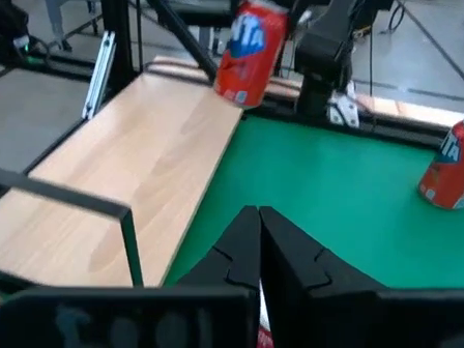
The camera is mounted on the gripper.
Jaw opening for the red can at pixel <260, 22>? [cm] 5.9cm
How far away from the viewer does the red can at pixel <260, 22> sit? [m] 0.383m
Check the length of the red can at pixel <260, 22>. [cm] 12.4cm
